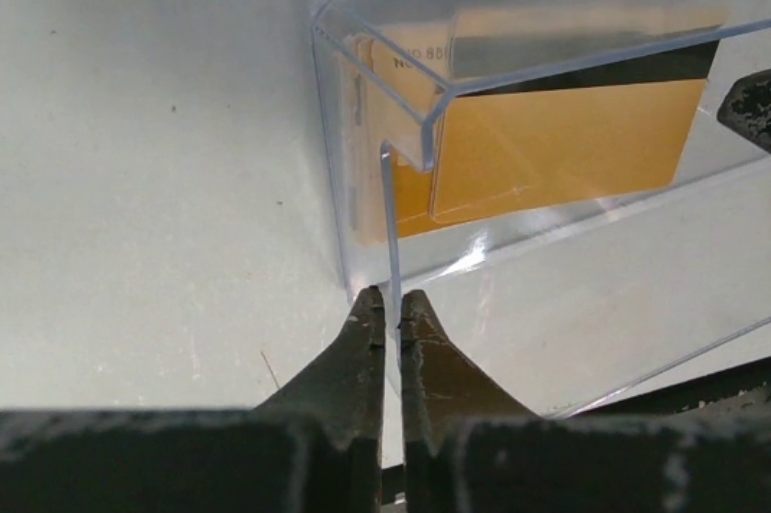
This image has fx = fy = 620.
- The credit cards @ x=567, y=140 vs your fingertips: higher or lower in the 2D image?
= higher
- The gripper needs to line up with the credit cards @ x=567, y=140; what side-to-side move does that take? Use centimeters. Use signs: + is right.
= 5.0
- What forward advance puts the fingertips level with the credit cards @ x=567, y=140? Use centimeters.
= 5.5
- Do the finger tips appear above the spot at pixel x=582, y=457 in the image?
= yes
